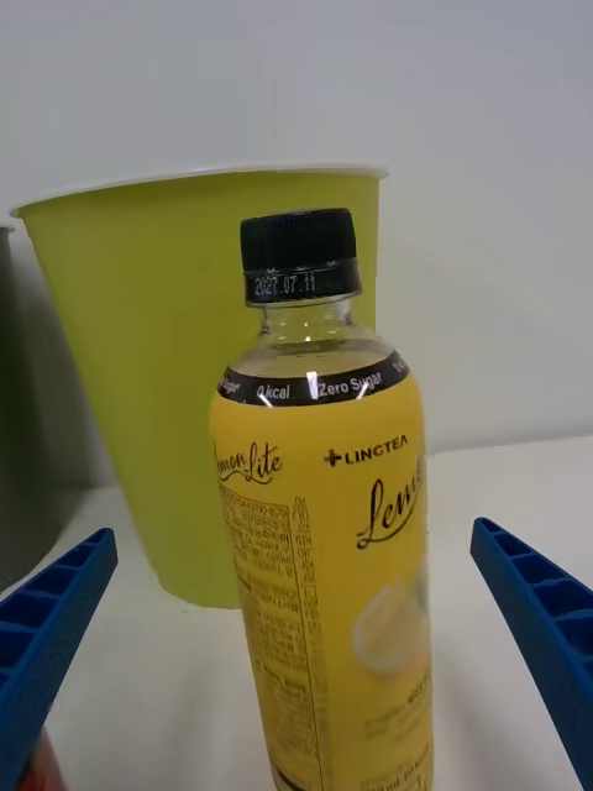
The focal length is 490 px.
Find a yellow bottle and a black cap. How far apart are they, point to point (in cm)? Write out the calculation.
Yellow bottle: pixel (320, 451), depth: about 11.6 cm
Black cap: pixel (311, 253), depth: about 11.9 cm
Gap across the image: about 4.8 cm
Depth gap = 11.9 - 11.6 = 0.3 cm
Straight-line distance = sqrt(gap across the image^2 + depth gap^2) = sqrt(4.8^2 + 0.3^2) = 4.8 cm
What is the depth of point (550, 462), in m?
0.404
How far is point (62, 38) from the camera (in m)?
0.327
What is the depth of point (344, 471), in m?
0.117
